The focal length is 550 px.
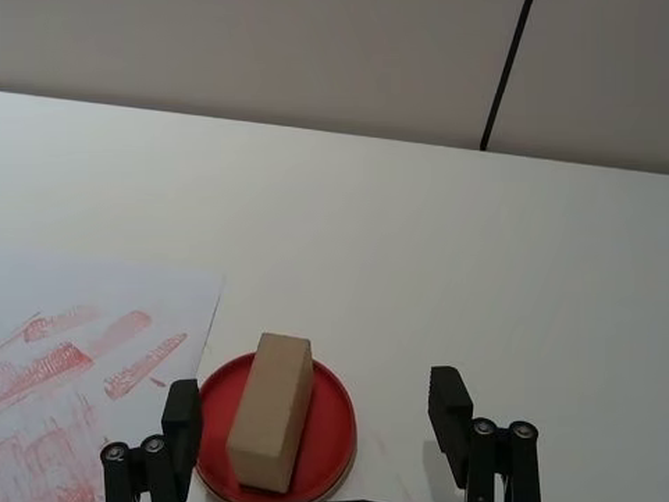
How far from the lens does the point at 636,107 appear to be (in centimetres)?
32.5

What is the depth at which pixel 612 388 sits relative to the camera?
250 mm

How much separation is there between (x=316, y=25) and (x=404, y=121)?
8.2 cm

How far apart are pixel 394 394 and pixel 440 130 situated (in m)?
0.186

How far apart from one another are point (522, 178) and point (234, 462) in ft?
0.789

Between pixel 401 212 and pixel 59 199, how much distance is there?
0.645 feet

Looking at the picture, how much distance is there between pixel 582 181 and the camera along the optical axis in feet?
1.103

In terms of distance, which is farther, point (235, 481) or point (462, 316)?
point (462, 316)

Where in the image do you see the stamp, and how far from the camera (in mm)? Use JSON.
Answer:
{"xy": [271, 406], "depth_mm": 187}

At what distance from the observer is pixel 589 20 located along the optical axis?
0.963 feet

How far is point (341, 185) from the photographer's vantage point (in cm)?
32.7

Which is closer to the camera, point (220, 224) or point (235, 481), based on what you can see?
point (235, 481)

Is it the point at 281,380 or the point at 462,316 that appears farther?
the point at 462,316

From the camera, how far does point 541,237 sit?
0.309 m

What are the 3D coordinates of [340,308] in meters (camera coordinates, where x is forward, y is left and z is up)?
(0.273, -0.003, -0.028)

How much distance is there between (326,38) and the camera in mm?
323

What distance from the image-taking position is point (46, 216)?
0.296 meters

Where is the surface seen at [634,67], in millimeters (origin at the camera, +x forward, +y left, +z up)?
(308, -164, 101)
